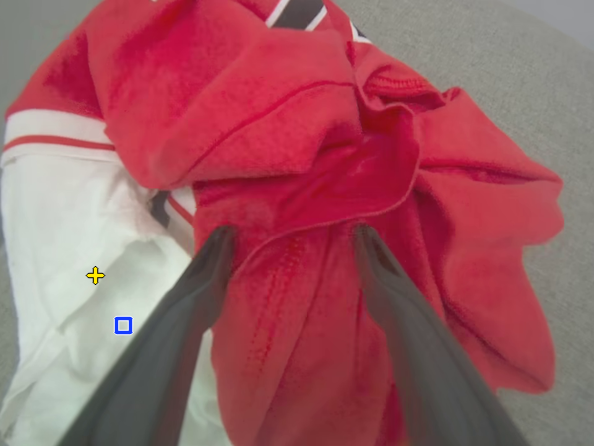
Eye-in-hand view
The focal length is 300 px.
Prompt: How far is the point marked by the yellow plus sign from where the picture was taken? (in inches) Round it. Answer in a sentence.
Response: The estimated depth of the point marked by the yellow plus sign from the camera is 5 inches.

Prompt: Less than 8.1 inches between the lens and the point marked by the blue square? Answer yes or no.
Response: Yes.

